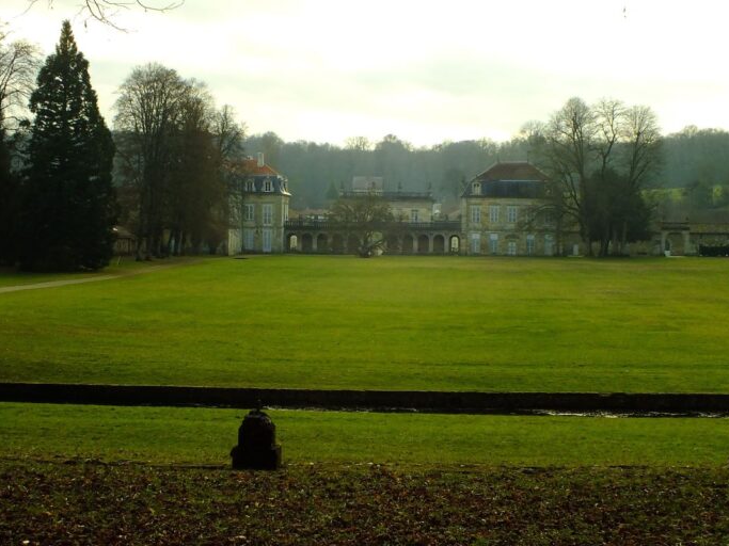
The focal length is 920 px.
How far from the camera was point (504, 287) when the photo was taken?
4131cm

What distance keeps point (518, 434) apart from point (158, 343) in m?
11.7

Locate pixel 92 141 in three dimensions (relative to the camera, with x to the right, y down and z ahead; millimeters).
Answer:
(-15035, -7281, 50746)

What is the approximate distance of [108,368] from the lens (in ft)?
59.1

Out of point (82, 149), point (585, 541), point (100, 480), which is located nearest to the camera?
point (585, 541)

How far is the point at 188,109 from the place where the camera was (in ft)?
210

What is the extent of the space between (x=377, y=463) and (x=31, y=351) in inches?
504

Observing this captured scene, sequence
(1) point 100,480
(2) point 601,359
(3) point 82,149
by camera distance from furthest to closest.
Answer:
(3) point 82,149
(2) point 601,359
(1) point 100,480

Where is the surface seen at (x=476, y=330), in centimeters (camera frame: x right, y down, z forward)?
(307, 156, 2523)

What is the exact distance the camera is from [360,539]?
20.6ft

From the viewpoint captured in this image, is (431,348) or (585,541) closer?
(585,541)

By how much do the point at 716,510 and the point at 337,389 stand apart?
357 inches

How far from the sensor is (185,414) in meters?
13.7

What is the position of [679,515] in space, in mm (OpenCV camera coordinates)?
(2322, 1791, 6813)

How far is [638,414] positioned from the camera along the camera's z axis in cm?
1484

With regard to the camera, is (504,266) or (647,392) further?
(504,266)

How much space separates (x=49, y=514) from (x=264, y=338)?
16551mm

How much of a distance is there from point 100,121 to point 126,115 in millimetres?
10642

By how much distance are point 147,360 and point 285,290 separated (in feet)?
65.7

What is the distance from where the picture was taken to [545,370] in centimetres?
1883

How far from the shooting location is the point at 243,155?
255ft

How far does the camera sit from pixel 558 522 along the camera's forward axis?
6.64 meters

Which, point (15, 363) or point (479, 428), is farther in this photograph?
point (15, 363)
